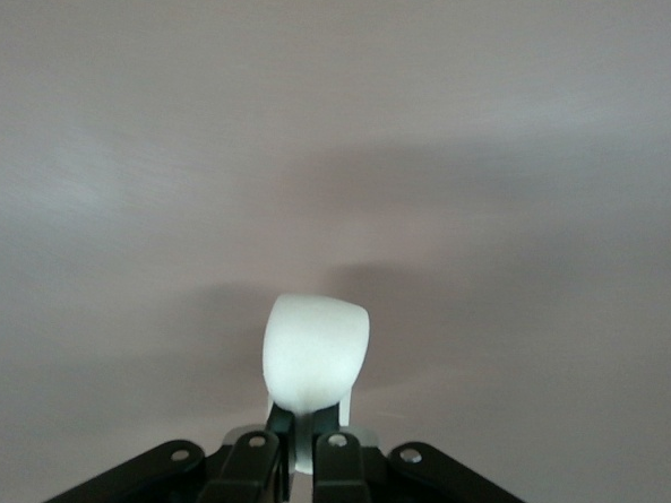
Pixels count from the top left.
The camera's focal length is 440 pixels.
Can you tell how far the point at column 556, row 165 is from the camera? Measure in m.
0.221
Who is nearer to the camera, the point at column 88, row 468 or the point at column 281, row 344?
point at column 281, row 344
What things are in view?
A black gripper, a rounded white object and a plain greyish surface are in view.
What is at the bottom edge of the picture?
It is a black mechanical gripper with jointed arms and metal screws.
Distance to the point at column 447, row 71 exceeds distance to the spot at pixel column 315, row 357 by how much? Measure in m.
0.073
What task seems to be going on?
The gripper seems to be holding or picking up a soft-looking white object over a plain surface.
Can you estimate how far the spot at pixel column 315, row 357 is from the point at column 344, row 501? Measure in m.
0.054
